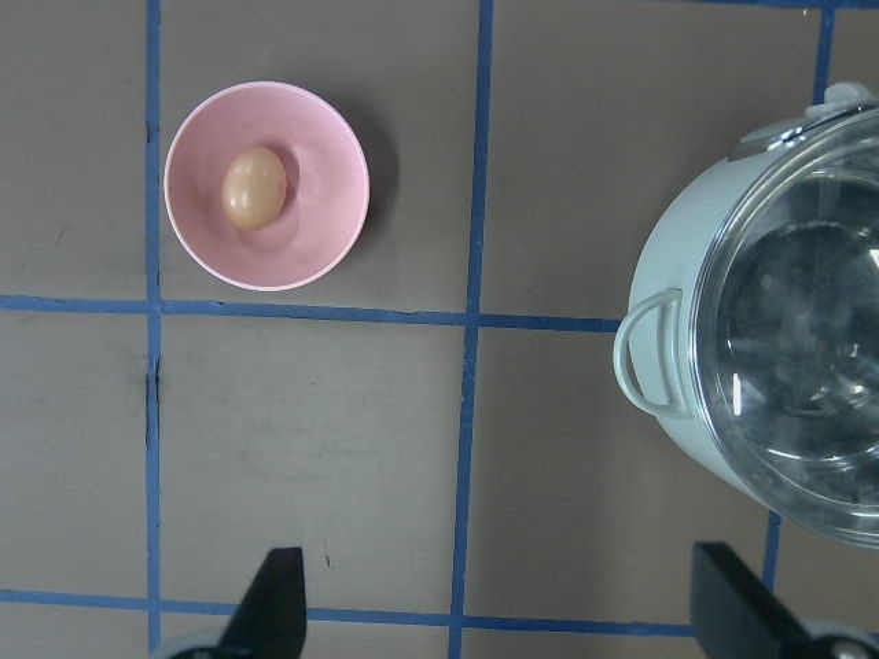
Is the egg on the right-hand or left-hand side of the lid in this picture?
left
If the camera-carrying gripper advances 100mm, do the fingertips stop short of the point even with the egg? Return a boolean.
true
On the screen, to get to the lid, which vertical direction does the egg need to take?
down
